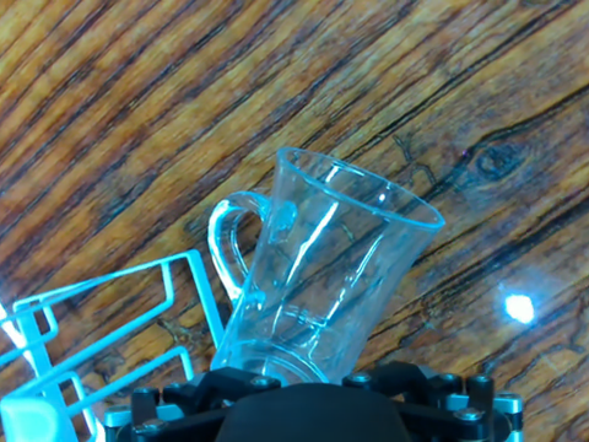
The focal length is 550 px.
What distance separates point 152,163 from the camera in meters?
0.354

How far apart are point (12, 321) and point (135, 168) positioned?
143 mm

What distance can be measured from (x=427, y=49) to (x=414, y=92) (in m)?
0.024

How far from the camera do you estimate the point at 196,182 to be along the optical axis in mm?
349

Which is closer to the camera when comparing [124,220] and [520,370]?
[520,370]

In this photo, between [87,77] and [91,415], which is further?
[91,415]

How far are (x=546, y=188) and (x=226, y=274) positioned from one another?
18.8 cm

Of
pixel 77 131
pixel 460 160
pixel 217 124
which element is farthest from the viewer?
pixel 77 131

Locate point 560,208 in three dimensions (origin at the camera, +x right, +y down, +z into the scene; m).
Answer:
(0.146, -0.007, 0.302)

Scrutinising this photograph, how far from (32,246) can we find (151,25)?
16.7cm

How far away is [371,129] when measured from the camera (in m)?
0.320

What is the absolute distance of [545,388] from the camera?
0.315 m

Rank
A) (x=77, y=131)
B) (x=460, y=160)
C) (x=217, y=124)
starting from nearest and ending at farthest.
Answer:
(x=460, y=160) < (x=217, y=124) < (x=77, y=131)

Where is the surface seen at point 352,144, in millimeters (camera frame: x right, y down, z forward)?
(34, -45, 323)

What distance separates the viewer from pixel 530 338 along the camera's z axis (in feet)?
1.028

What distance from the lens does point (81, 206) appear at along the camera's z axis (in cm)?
36.9

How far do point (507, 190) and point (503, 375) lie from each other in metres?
0.108

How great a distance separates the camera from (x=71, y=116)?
1.190ft

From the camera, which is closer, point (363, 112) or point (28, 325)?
point (363, 112)

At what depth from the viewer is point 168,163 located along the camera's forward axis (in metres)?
0.351

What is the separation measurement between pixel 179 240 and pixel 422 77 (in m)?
0.178

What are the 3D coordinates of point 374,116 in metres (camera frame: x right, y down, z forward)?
(0.046, -0.060, 0.319)

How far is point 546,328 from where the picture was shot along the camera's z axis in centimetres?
31.1
